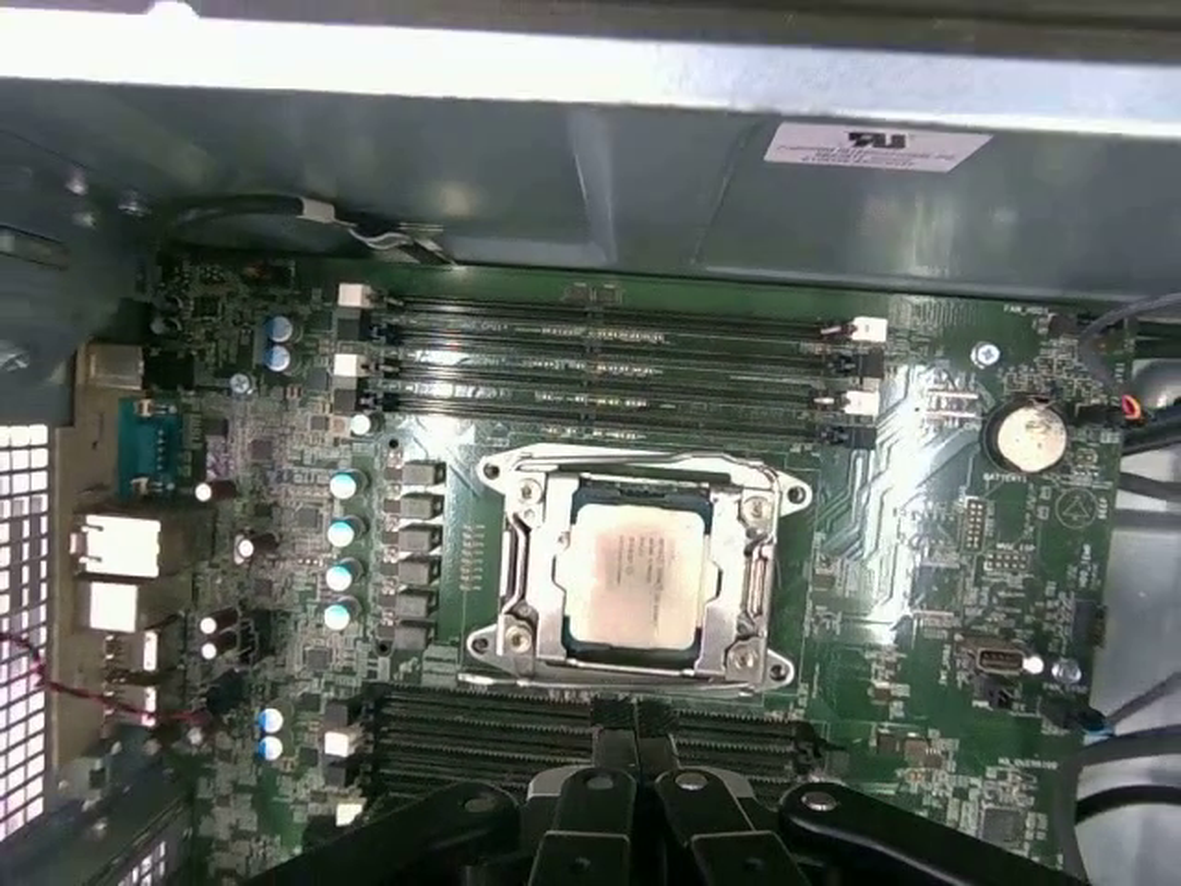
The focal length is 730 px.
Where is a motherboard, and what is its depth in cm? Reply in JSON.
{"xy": [513, 497], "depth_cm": 22.8}
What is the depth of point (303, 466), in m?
0.236
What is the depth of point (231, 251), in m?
0.233
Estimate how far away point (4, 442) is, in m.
0.187
